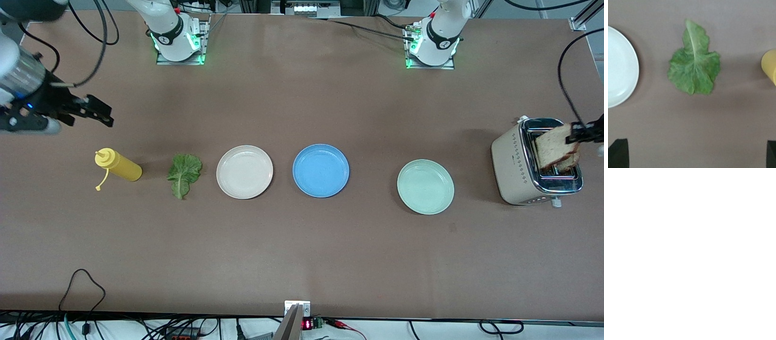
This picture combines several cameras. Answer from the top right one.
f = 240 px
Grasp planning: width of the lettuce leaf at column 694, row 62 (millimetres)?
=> approximately 109 millimetres
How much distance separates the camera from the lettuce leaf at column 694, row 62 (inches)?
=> approximately 21 inches
